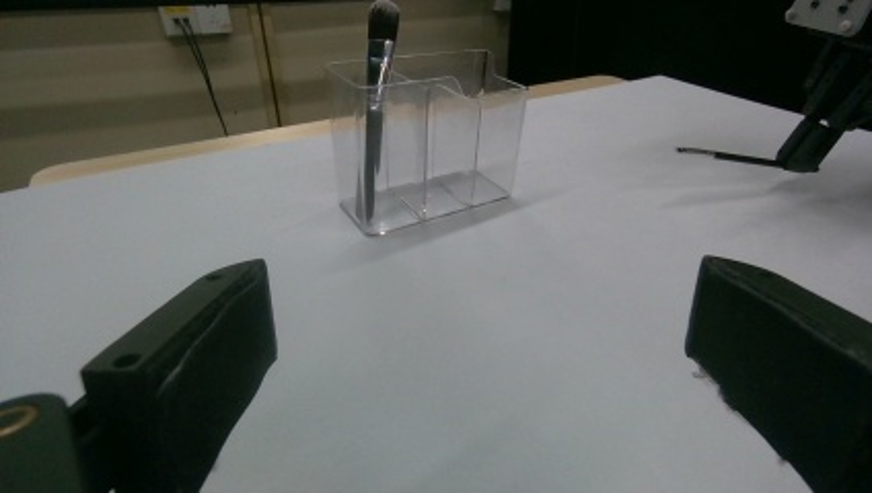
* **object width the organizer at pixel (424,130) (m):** 0.13
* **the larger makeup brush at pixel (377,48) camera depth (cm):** 29
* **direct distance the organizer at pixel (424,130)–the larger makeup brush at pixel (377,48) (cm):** 7
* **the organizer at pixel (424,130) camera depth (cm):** 28
